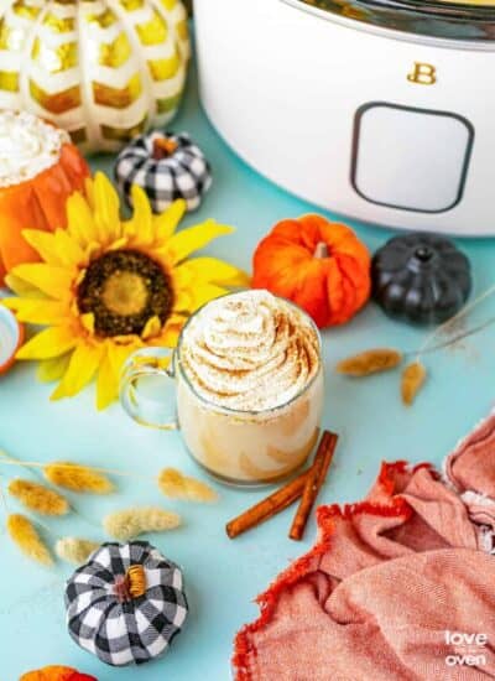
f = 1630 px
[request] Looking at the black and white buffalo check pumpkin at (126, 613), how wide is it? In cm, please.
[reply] 6.7 centimeters
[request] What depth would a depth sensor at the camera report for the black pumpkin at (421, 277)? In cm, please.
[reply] 104.1 centimeters
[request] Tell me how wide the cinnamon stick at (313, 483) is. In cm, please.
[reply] 1.0 centimeters
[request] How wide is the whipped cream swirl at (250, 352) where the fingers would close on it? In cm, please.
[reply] 7.9 centimeters
